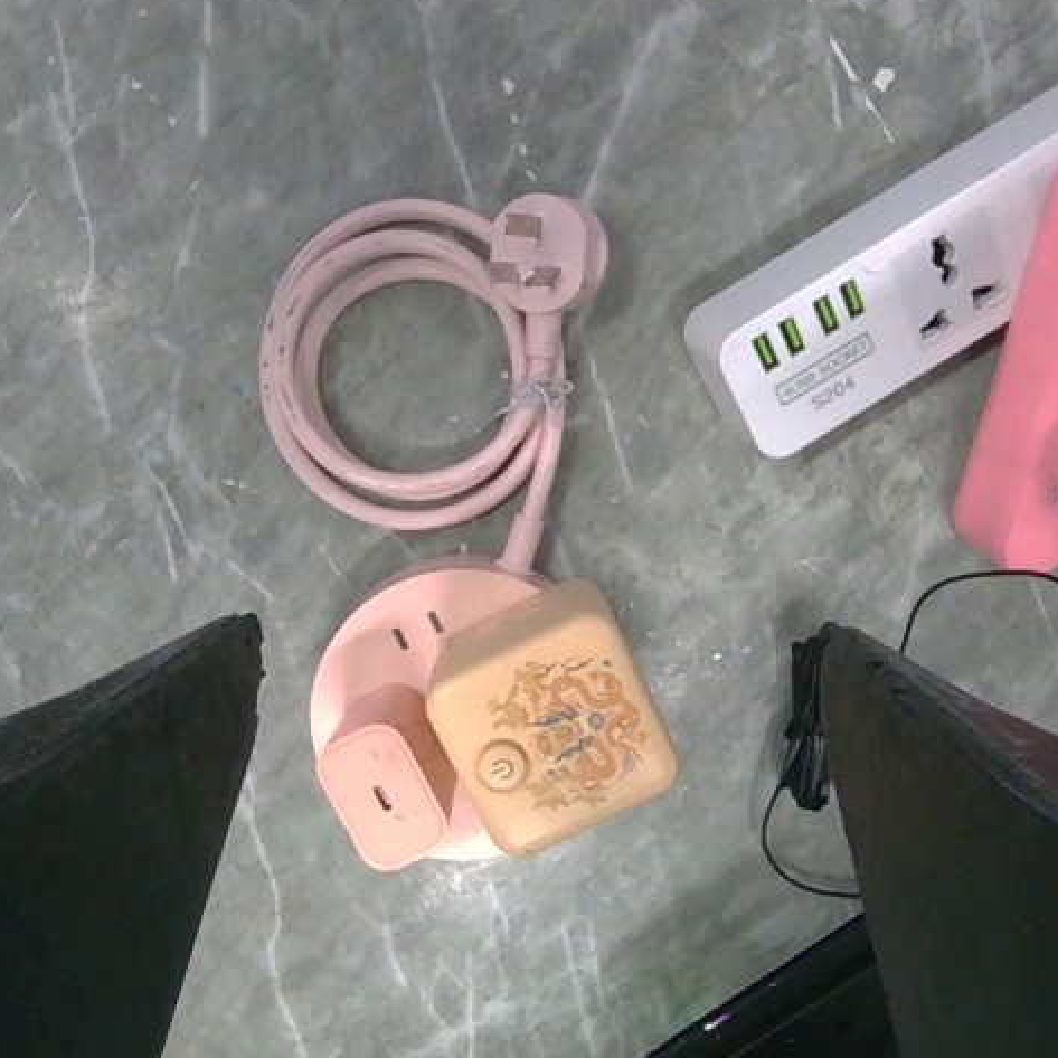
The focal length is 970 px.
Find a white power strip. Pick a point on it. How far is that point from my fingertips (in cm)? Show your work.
Where the fingertips would meet: pixel (537, 640), depth ≈ 14.9 cm
White power strip: pixel (891, 287), depth ≈ 29.8 cm
Ahead = object depth − fingertip depth = 29.8 − 14.9 = 14.9 cm
Right of the fingertips ≈ 10.3 cm
Down from the fingertips ≈ -9.2 cm
Straight-line distance = √(ahead² + right² + down²) = √(14.9² + 10.3² + (-9.2)²) = 20.3 cm
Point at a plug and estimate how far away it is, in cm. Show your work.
Pixel: (549, 231)
Opposite edges: (548, 195), (548, 314)
Size in pixels = 314 − 195 = 119 px
Real size ≈ 3.6 cm
Depth = focal length × real size ÷ size in pixels = 970 × 3.6 ÷ 119 = 29.3 cm
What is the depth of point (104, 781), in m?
0.10
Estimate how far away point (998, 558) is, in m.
0.32
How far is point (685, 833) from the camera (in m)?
0.36
